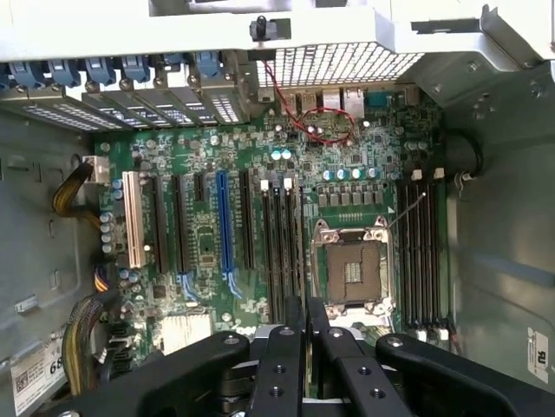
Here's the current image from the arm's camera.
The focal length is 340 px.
Input: Point (270, 18) further away than point (55, 295)? Answer yes or no.
Output: No.
Input: Tell me the distance from the camera to point (33, 142). Report lengths in centimetres. A rough figure will do.
Output: Approx. 24 cm.
Input: how far is it point (421, 79) to point (55, 295)
Report lengths in centimetres. A rough figure will do.
Output: Approx. 32 cm.
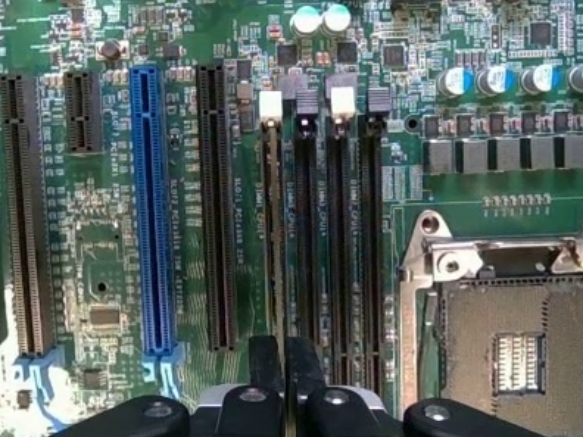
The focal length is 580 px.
Input: Tell me the distance from the camera to point (436, 139). Report lengths in centimetres. A rough figure will do.
Output: Approx. 19 cm.
Input: how far is it point (189, 342) to point (377, 289)
Report lengths in centimetres. A rough figure will do.
Output: Approx. 6 cm.
